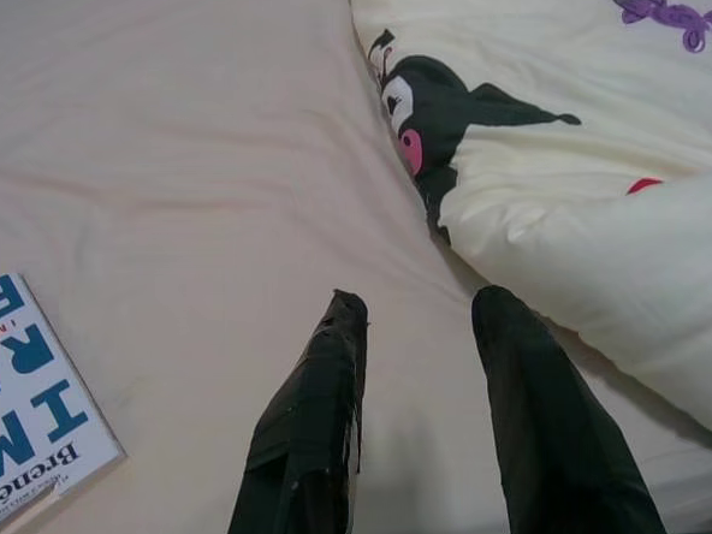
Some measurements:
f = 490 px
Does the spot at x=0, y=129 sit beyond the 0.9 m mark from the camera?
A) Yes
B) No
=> B) No
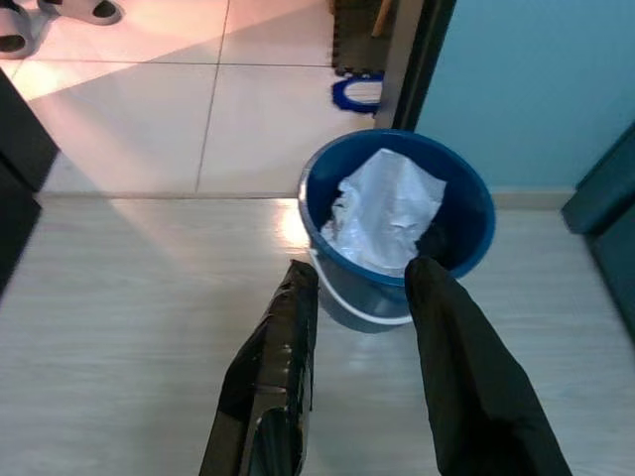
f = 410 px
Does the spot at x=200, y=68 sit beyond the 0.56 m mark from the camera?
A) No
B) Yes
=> B) Yes
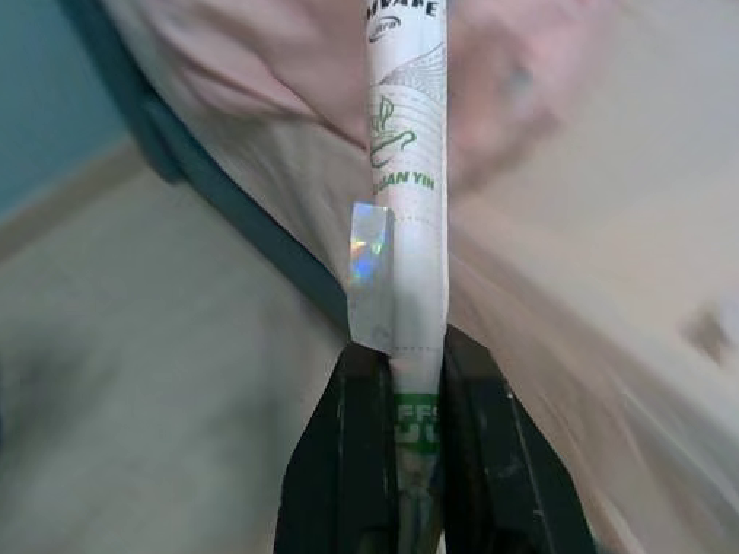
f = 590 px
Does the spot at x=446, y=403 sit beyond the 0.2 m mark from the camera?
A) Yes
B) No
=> B) No
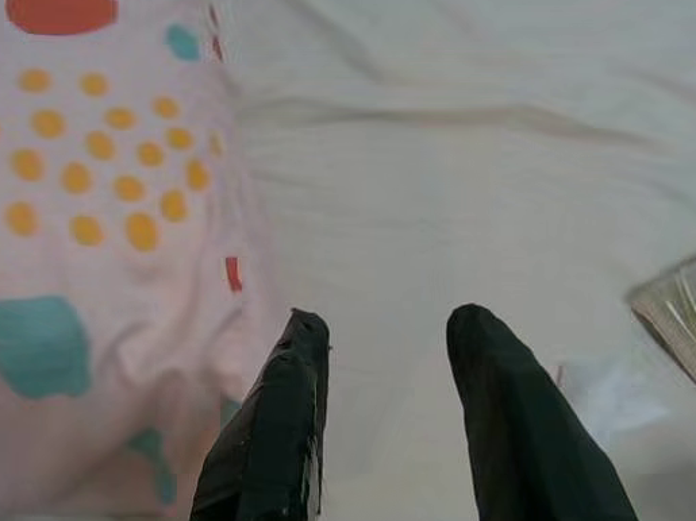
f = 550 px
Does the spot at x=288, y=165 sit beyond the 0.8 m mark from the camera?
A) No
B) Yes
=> A) No
